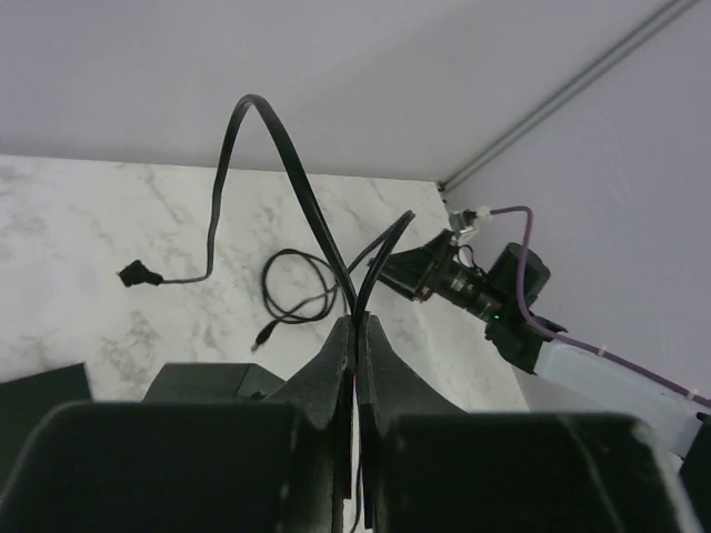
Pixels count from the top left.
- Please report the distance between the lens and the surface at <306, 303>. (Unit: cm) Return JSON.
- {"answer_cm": 68.0}
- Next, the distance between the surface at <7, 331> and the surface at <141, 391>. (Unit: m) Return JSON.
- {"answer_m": 0.150}
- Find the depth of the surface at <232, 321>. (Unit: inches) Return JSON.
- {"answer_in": 23.7}
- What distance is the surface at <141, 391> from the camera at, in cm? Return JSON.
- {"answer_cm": 50.4}
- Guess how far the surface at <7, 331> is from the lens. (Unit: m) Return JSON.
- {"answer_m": 0.457}
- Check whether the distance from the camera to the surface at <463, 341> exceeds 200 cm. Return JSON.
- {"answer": false}
